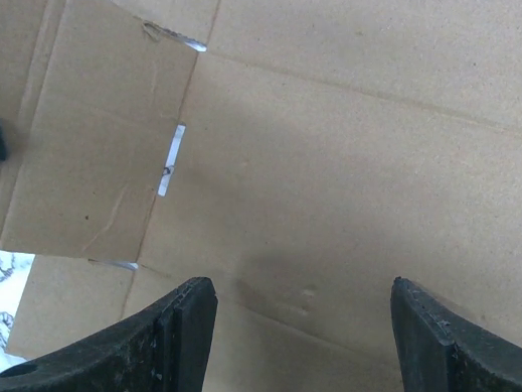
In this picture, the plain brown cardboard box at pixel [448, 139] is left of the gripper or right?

The answer is right.

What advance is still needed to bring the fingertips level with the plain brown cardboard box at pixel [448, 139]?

That'd be 0.038 meters.

